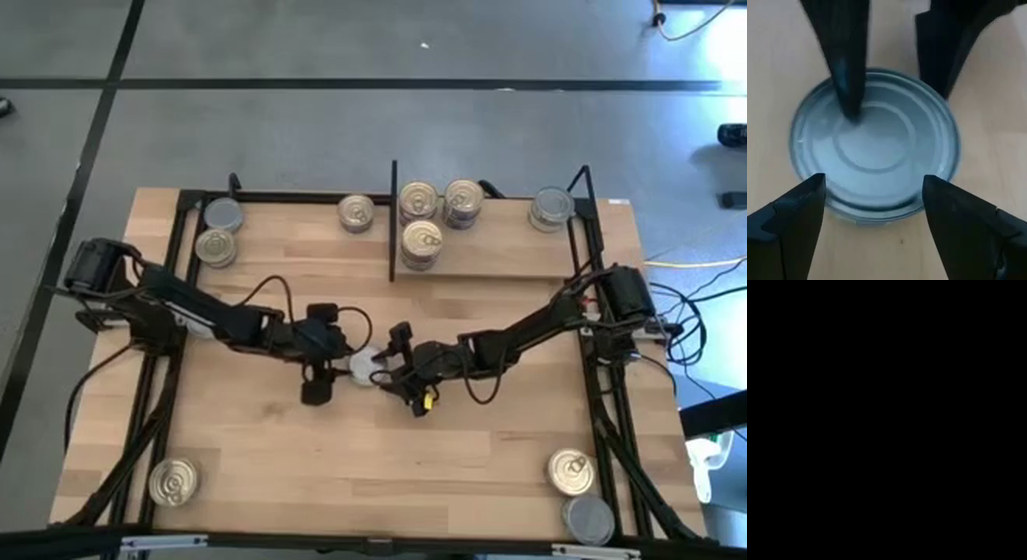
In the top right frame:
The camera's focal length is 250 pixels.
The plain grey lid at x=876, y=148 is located 2.3 cm from the end effector's fingertips.
